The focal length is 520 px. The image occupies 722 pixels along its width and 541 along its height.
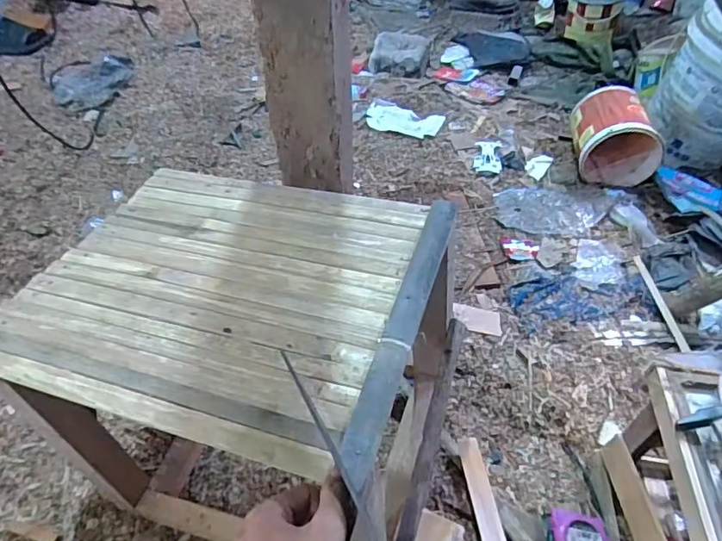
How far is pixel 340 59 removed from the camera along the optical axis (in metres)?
0.656

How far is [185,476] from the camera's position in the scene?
2.401ft

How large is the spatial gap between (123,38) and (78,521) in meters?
1.585

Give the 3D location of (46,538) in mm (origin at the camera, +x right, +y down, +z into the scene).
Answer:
(-412, 352, 684)

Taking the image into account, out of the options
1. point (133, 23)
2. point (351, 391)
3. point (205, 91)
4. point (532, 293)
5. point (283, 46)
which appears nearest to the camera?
point (351, 391)

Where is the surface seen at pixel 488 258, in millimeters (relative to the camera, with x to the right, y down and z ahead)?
(267, -24, 1088)

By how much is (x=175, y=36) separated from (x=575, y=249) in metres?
1.474

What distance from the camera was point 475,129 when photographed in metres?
1.426

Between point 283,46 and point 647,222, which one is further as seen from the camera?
point 647,222

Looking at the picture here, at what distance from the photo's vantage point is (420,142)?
54.54 inches

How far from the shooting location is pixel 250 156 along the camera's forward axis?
132.0 centimetres

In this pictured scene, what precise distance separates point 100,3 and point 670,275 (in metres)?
1.944

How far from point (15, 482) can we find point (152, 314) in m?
0.452

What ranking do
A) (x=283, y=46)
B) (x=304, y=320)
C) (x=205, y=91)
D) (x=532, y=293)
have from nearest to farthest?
1. (x=304, y=320)
2. (x=283, y=46)
3. (x=532, y=293)
4. (x=205, y=91)

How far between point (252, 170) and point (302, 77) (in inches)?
25.63

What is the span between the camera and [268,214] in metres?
0.605

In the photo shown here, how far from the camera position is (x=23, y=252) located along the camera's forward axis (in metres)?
1.051

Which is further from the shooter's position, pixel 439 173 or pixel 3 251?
pixel 439 173

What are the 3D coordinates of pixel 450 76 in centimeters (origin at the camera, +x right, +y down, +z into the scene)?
(28.1, -61.2, 164.0)

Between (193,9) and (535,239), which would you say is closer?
(535,239)

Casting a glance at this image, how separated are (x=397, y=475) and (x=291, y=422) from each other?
333 mm

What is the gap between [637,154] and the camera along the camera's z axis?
50.79 inches

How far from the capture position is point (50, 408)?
0.533 m
